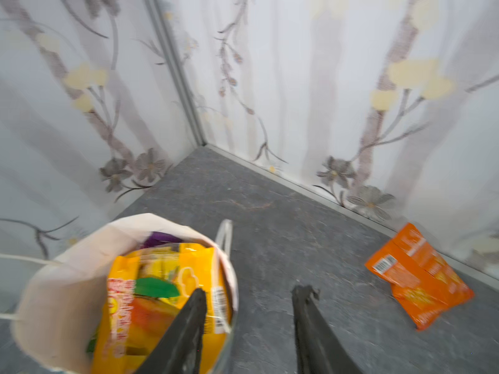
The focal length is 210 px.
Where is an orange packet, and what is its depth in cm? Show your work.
Pixel: (429, 289)
Edges: (396, 298), (442, 258)
Size in pixels = sqrt((442 - 396)^2 + (298 - 258)^2) = 61 px
Physical size: about 11.2 cm
Distance = focal length * physical size / size in pixels = 210 * 11.2 / 61 = 38.6 cm
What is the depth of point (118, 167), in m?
0.606
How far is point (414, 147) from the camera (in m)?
0.383
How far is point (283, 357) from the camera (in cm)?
37.4
